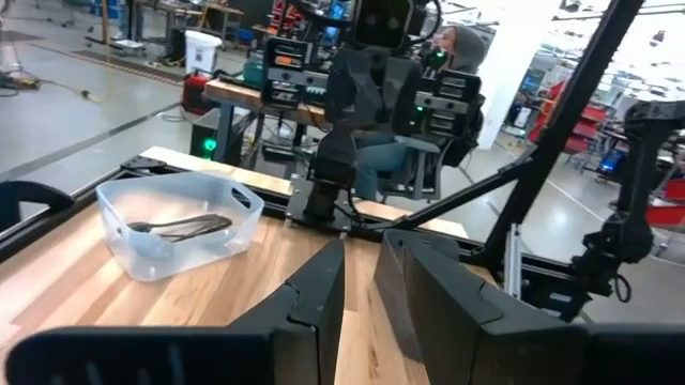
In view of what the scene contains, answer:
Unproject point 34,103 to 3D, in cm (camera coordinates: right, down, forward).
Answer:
(-264.6, -78.6, 292.8)

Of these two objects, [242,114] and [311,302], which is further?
[242,114]

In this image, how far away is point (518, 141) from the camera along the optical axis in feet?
17.279

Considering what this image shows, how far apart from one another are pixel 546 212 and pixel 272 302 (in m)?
4.322

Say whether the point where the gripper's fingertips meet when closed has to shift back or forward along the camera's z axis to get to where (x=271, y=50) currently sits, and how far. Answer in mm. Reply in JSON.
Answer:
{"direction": "forward", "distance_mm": 182}

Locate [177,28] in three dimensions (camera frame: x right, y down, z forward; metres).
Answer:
(-2.433, -2.426, 4.988)

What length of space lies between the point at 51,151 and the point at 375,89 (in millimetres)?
2919

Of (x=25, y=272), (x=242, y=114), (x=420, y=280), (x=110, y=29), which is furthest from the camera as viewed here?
(x=110, y=29)

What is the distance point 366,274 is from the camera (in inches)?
22.91

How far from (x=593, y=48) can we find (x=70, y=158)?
9.419ft

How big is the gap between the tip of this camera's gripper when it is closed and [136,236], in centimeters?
39.5

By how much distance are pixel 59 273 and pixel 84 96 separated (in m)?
3.866

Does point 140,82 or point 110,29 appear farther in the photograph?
point 110,29

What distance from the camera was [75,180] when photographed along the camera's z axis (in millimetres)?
2133

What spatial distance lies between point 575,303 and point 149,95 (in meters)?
4.368

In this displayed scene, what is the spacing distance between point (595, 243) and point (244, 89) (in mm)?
1489

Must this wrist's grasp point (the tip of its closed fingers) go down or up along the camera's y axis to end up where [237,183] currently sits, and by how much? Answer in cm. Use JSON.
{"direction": "up", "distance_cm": 3.9}

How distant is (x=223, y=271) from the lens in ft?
1.629

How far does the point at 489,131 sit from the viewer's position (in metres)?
5.001

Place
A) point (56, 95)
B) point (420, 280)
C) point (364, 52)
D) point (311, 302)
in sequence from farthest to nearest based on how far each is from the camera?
point (56, 95) > point (364, 52) > point (420, 280) > point (311, 302)

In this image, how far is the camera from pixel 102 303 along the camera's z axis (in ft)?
1.295

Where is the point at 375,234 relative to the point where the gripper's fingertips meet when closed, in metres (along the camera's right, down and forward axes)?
(0.050, 0.059, 0.572)

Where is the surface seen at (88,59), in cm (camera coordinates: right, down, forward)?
(-334.5, -177.4, 447.0)

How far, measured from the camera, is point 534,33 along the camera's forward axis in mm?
4478

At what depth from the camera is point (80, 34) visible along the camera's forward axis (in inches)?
196.67

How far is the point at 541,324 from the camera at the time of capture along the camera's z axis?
0.056 m
